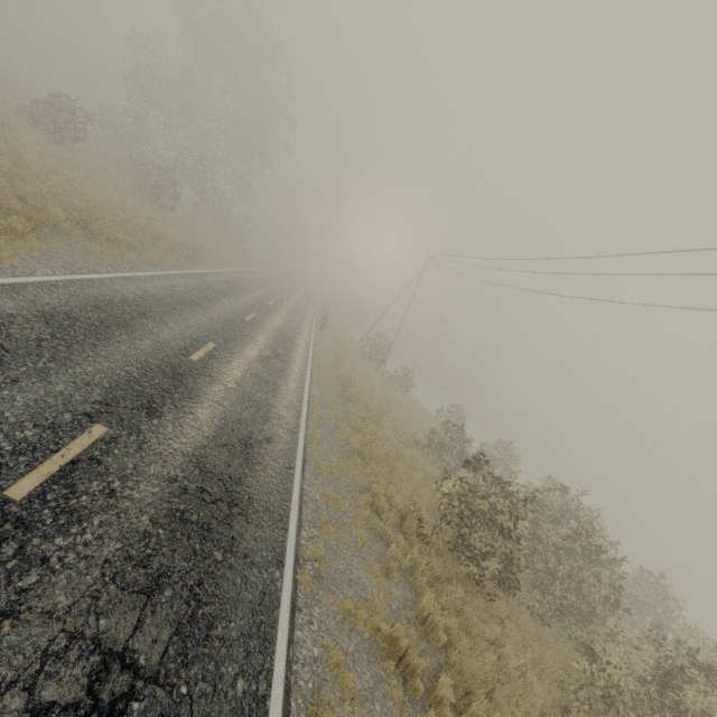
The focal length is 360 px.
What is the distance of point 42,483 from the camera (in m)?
4.24

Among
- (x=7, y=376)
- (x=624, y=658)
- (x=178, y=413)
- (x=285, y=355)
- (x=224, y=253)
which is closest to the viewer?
(x=7, y=376)

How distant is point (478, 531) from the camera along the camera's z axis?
9.58 meters

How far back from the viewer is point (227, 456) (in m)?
7.09

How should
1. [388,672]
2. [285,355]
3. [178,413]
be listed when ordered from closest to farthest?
[388,672], [178,413], [285,355]

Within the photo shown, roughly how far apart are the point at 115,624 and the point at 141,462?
238 cm

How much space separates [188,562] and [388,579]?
4.56 metres

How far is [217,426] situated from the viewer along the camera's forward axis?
771 cm

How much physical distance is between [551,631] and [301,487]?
8.79m

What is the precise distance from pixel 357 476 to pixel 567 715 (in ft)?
22.5

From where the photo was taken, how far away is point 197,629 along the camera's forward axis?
4.09 metres

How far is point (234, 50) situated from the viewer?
3122 centimetres

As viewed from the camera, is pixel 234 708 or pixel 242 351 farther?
pixel 242 351

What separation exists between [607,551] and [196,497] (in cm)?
1114

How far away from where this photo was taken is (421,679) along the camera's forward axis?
234 inches

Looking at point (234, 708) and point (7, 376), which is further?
point (7, 376)

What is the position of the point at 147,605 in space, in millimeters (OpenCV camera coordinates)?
(-2313, 2705, 3926)

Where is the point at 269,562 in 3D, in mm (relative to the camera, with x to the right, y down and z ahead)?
(-1398, 3210, 5629)

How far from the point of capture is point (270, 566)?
559cm

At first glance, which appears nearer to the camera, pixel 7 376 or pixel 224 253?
pixel 7 376

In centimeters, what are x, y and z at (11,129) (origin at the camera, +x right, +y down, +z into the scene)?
(-1641, -1084, 1697)
